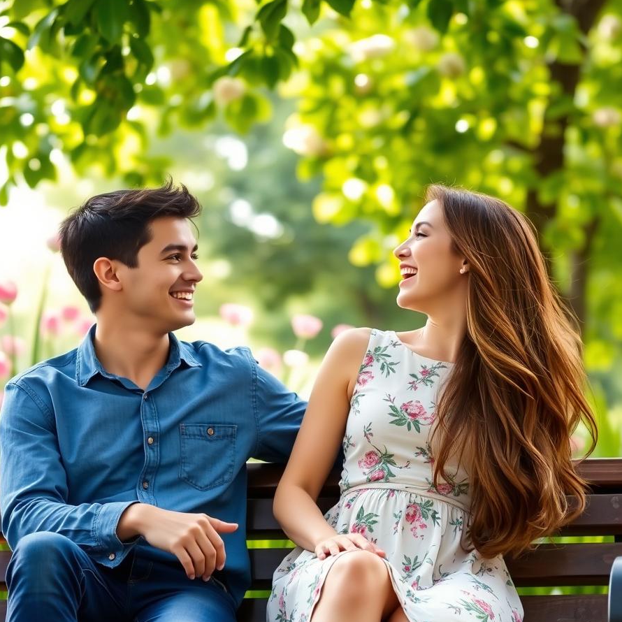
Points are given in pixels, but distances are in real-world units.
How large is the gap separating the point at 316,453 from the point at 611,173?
381 cm

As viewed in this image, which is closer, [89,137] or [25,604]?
[25,604]

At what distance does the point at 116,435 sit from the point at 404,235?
3864mm

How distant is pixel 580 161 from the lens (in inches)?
245

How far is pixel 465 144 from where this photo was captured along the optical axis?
217 inches

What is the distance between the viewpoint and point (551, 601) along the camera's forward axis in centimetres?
279

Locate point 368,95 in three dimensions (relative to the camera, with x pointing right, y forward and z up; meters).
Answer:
(0.32, 5.80, 1.20)

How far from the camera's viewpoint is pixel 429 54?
6.01 meters

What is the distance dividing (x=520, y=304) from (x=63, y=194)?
19881 millimetres

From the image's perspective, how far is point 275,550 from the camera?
115 inches

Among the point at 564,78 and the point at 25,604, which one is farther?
the point at 564,78

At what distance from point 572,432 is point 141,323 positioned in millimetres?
1246

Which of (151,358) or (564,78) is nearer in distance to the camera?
(151,358)

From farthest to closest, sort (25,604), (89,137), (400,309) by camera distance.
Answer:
(400,309) → (89,137) → (25,604)

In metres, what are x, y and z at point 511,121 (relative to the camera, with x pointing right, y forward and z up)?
(1.07, 5.58, 1.01)

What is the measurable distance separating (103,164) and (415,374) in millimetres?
2994

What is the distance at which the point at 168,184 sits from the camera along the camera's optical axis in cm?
302

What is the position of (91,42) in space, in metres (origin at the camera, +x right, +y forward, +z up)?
(-0.76, 3.62, 0.93)

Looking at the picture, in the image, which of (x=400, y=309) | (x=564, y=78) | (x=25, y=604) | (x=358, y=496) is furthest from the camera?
(x=400, y=309)

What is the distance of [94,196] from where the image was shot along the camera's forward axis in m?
3.05

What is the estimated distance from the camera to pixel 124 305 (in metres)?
2.94

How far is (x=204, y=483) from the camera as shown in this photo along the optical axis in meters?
2.78

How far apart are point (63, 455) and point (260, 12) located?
5.49ft
